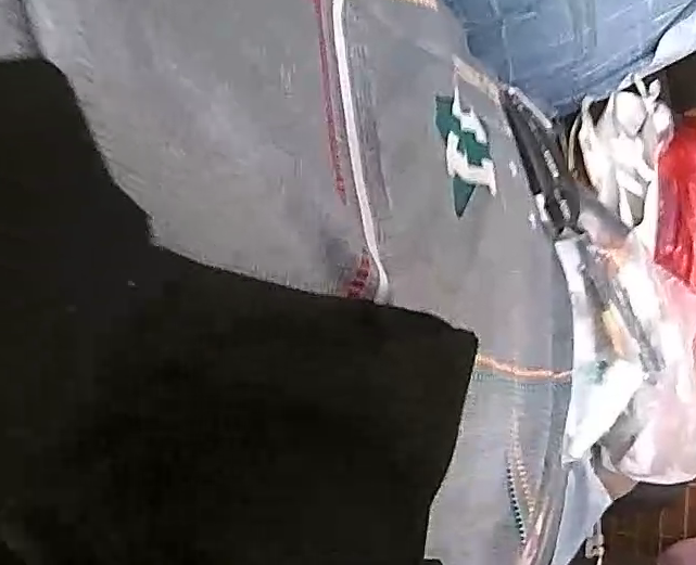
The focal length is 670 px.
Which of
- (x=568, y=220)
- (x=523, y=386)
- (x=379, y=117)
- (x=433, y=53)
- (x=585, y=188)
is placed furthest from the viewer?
(x=585, y=188)

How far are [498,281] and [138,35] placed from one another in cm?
29.3

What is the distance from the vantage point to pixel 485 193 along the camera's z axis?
0.40 m

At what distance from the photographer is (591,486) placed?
62.8 cm

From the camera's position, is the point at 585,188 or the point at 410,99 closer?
the point at 410,99

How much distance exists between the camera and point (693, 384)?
2.133ft

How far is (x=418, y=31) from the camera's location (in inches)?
13.70

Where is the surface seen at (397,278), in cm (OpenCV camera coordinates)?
(2.1, -0.2, 27.8)

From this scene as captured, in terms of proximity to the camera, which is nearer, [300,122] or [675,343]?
[300,122]

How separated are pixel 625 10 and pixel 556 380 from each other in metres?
0.35

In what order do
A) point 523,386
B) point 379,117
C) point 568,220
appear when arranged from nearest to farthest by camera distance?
point 379,117 → point 523,386 → point 568,220

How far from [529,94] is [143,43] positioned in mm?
574

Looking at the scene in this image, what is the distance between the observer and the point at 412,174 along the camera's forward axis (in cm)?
30.3

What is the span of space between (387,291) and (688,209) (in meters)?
0.57

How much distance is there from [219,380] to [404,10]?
0.893ft

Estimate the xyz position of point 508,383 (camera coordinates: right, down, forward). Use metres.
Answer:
(0.102, 0.060, 0.409)

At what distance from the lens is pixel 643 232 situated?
0.65 meters

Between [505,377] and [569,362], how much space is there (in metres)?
0.17

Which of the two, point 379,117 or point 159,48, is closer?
point 159,48

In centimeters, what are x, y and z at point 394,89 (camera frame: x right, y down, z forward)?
(2.3, -9.0, 30.2)

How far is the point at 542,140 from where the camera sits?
587mm

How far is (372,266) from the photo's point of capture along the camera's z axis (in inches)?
9.83

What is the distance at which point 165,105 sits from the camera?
0.17 meters
